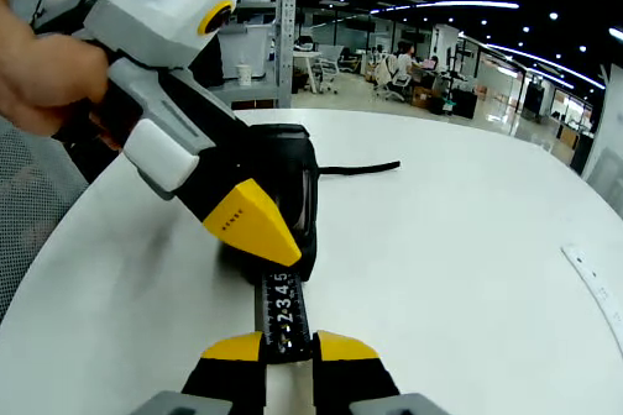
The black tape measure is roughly 2.3 centimeters across.
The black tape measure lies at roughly 14.1 centimeters from the camera.
